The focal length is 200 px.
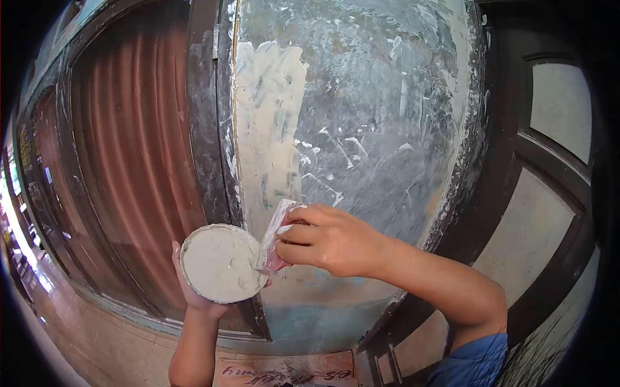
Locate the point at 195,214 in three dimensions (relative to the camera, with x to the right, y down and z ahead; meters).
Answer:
(-0.464, 0.077, 0.767)

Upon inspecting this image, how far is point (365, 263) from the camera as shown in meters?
0.21

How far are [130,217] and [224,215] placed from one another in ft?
2.25

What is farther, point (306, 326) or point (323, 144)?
point (306, 326)

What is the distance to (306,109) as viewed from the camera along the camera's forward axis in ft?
1.20

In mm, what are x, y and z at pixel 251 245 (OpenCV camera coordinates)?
(-92, 87, 340)

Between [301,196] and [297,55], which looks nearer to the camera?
[297,55]

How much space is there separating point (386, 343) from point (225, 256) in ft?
3.62

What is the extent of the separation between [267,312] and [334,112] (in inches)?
30.70

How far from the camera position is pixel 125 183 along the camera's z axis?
66.5cm

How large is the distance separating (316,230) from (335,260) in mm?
40

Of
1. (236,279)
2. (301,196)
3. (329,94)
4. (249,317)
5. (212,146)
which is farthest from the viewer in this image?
(249,317)

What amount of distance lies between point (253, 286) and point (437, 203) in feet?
1.80

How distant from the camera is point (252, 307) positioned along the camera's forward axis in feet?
2.34

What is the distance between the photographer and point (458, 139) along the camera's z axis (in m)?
0.40

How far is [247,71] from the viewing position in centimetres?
31.5

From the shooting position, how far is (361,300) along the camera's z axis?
72.0 cm

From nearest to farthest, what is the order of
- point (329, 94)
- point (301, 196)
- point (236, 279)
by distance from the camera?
point (236, 279) → point (329, 94) → point (301, 196)

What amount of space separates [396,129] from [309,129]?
19.6cm

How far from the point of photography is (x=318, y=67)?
12.69 inches

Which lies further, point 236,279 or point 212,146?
point 212,146

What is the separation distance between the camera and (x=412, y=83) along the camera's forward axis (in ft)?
1.09

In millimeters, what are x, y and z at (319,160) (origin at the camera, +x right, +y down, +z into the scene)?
(37, -78, 421)
